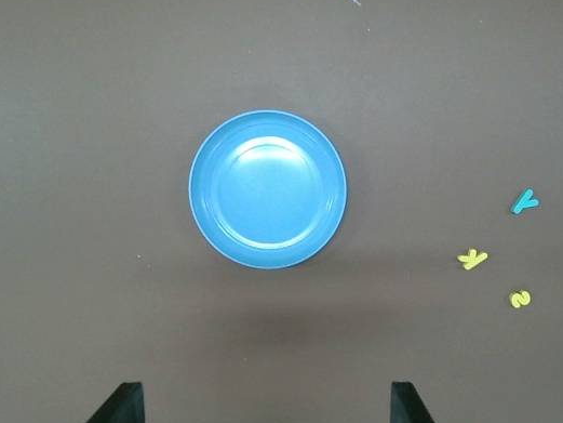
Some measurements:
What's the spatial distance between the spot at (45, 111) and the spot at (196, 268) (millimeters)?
approximately 281mm
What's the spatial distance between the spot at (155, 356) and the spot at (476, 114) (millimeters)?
approximately 536mm
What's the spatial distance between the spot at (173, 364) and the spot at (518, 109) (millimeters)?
approximately 567mm
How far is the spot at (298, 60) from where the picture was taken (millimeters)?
approximately 532mm
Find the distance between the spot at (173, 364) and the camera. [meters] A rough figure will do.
approximately 0.58m
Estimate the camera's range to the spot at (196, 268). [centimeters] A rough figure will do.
approximately 56cm
